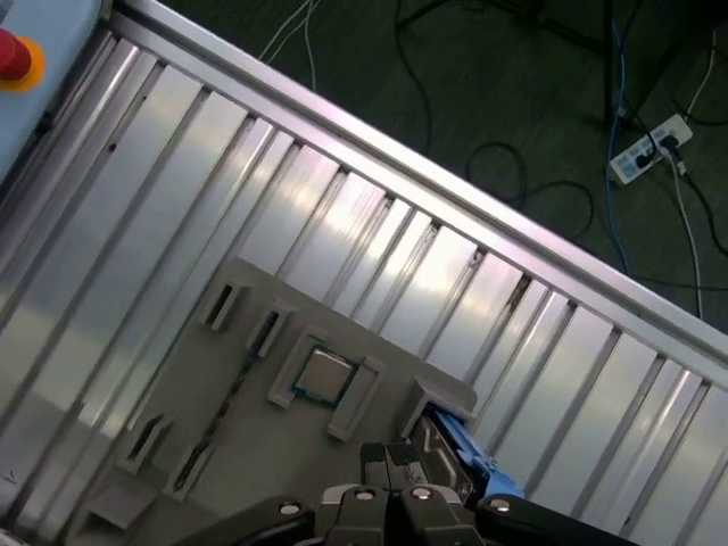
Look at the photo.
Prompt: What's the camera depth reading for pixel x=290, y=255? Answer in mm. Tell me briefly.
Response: The photo places pixel x=290, y=255 at a depth of 336 millimeters.

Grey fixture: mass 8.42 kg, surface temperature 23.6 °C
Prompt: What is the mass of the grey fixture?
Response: 8.42 kg

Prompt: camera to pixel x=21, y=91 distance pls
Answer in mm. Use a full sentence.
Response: From where the picture was taken, pixel x=21, y=91 is about 296 millimeters away.

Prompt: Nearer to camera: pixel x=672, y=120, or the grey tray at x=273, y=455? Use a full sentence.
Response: When pixel x=672, y=120 and the grey tray at x=273, y=455 are compared by distance to the camera, the closer is the grey tray at x=273, y=455.

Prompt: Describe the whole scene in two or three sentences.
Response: A dark gripper reaches in from the bottom edge over a grey fixture that holds a square metal-topped chip and a blue and dark part. The fixture sits on a grooved silver metal surface, with a red button on a yellow base at the upper left. Beyond the metal edge is a dark floor with loose cables and a white power strip.

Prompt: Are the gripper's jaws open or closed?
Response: The gripper's two dark fingertips are closed together.

